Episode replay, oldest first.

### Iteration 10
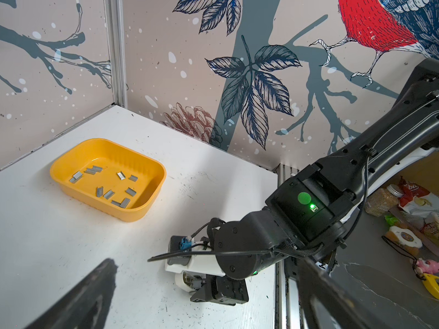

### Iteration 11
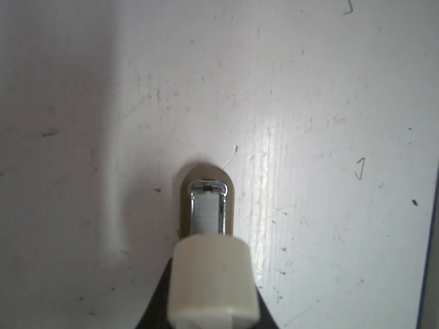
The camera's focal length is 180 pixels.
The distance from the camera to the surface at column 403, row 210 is 0.13 metres.
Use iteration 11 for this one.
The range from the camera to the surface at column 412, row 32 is 0.12 metres.
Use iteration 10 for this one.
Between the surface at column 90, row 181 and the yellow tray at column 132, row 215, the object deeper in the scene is the surface at column 90, row 181.
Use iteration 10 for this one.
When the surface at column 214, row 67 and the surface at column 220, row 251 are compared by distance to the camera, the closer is the surface at column 220, row 251.
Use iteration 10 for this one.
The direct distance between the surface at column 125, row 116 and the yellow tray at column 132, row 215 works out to 0.45 metres.
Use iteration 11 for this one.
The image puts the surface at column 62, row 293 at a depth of 0.09 metres.
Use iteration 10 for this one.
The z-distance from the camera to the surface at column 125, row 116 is 0.70 metres.
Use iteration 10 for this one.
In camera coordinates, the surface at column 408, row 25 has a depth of 0.46 metres.
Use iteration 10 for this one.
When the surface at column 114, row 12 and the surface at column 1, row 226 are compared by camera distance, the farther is the surface at column 114, row 12.
